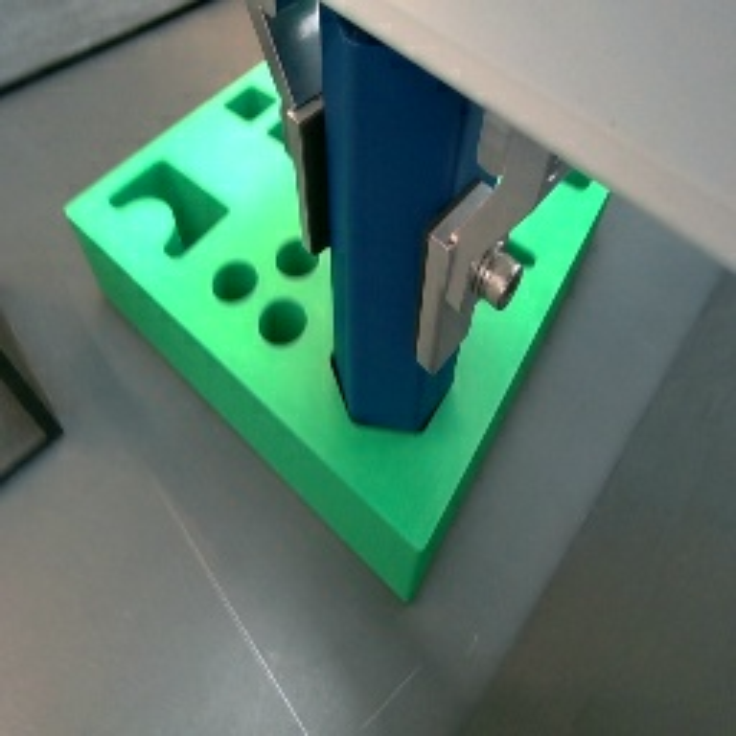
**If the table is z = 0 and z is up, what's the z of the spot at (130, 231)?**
0.047 m

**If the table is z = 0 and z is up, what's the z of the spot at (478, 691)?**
0.000 m

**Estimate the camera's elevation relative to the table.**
0.204 m

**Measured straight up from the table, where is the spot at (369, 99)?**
0.147 m

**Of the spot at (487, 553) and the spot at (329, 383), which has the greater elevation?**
the spot at (329, 383)

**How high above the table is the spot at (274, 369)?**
0.048 m

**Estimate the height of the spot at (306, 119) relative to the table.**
0.132 m

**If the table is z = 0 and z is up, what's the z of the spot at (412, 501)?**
0.049 m

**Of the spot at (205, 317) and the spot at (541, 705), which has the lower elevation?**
the spot at (541, 705)

